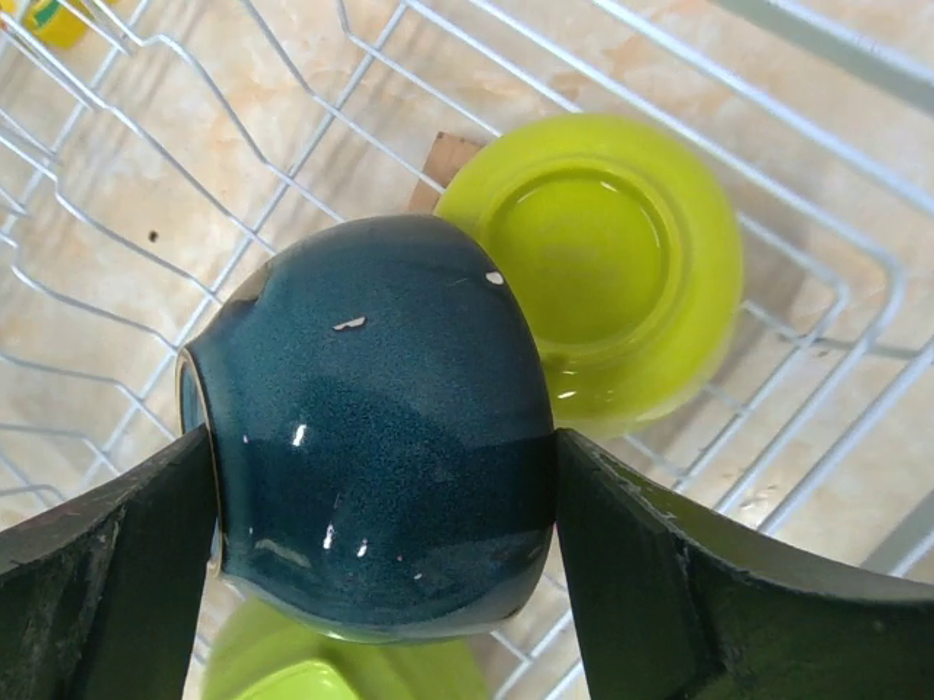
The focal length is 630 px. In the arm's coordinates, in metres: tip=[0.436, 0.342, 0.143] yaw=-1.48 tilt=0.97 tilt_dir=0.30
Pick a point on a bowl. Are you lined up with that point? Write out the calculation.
Bowl: pixel (365, 390)
Where the gripper would land if it went straight down: (389, 441)
Error right in the picture: about 0.001 m
Error up in the picture: about 0.012 m
Picture right, in the arm's axes = (cos(yaw), sin(yaw)) = (cos(-1.48), sin(-1.48)) = (0.091, -0.996)
Picture up, in the arm's axes = (-sin(yaw), cos(yaw)) = (0.996, 0.091)
Move = error right * picture right + error up * picture up = 0.001 * (0.091, -0.996) + 0.012 * (0.996, 0.091) = (0.012, 0.000) m
Goal = tip + move = (0.436, 0.342) + (0.012, 0.000) = (0.448, 0.342) m
Distance to move = sqrt(0.012^2 + 0.000^2) = 0.012 m
Lined up (within 0.02 m)? 0.012 < 0.02, so yes
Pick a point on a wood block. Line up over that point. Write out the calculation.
Wood block: pixel (454, 146)
Where the gripper would land if it went straight down: (389, 441)
Error right in the picture: about -0.005 m, after correcting for the viewing angle (in raw pixels, the point is right of the landing spot)
Error up in the picture: about 0.110 m
Picture right, in the arm's axes = (cos(yaw), sin(yaw)) = (cos(-1.48), sin(-1.48)) = (0.091, -0.996)
Picture up, in the arm's axes = (-sin(yaw), cos(yaw)) = (0.996, 0.091)
Move = error right * picture right + error up * picture up = -0.005 * (0.091, -0.996) + 0.110 * (0.996, 0.091) = (0.109, 0.015) m
Goal = tip + move = (0.436, 0.342) + (0.109, 0.015) = (0.545, 0.357) m
Distance to move = sqrt(0.109^2 + 0.015^2) = 0.110 m
Lined up before the move (within 0.02 m)? 0.110 >= 0.02, so no
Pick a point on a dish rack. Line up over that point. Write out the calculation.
Dish rack: pixel (8, 277)
Where the gripper would land if it went straight down: (389, 441)
Error right in the picture: about -0.248 m
Error up in the picture: about 0.072 m
Picture right, in the arm's axes = (cos(yaw), sin(yaw)) = (cos(-1.48), sin(-1.48)) = (0.091, -0.996)
Picture up, in the arm's axes = (-sin(yaw), cos(yaw)) = (0.996, 0.091)
Move = error right * picture right + error up * picture up = -0.248 * (0.091, -0.996) + 0.072 * (0.996, 0.091) = (0.049, 0.254) m
Goal = tip + move = (0.436, 0.342) + (0.049, 0.254) = (0.485, 0.596) m
Distance to move = sqrt(0.049^2 + 0.254^2) = 0.259 m
Lined up before the move (within 0.02 m)? 0.259 >= 0.02, so no
